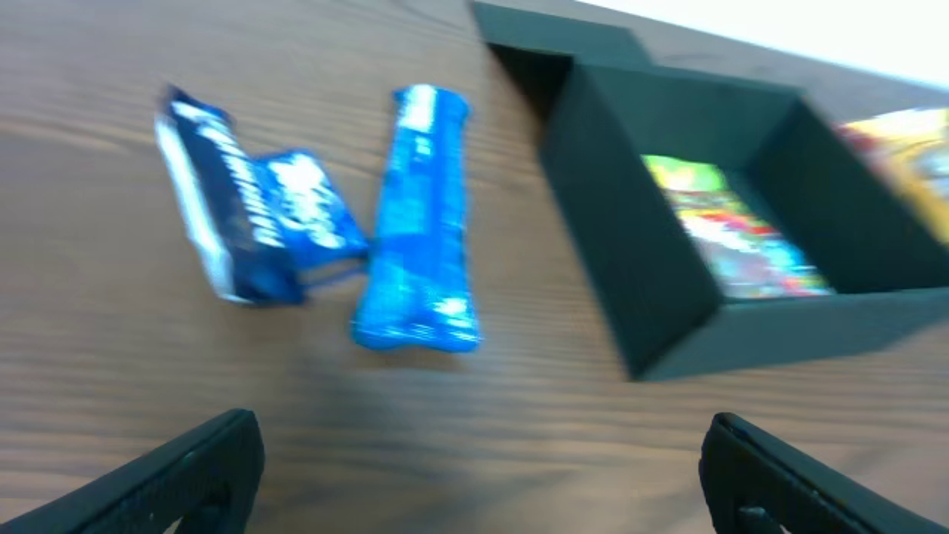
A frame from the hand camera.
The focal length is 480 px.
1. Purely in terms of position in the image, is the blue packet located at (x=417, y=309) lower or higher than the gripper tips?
Higher
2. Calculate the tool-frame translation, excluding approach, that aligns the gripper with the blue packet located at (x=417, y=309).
1.1 in to the left / 1.6 in down
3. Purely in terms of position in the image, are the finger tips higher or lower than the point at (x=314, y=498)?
Higher
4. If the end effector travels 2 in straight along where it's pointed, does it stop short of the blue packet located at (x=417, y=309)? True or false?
True
